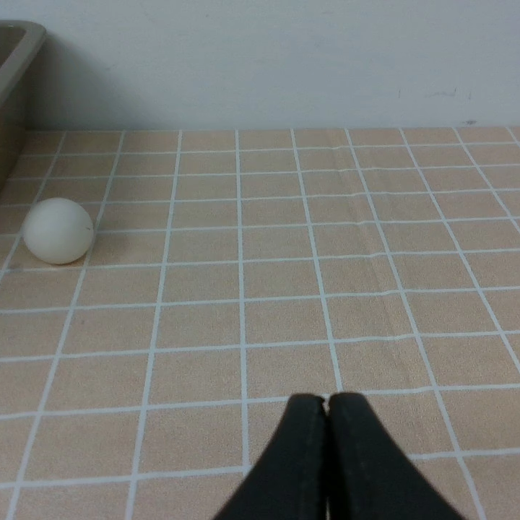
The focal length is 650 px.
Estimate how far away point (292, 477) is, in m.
0.085
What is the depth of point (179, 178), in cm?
50.2
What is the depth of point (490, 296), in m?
0.387
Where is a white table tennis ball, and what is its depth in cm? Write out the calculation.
Position in the image: (58, 232)
Edges: (28, 213), (87, 248)
Size in the image = √((87 - 28)² + (248 - 213)²) = 69 px
Physical size ≈ 4.0 cm
Distance = focal length × physical size / size in the image = 650 × 4.0 / 69 = 37.7 cm
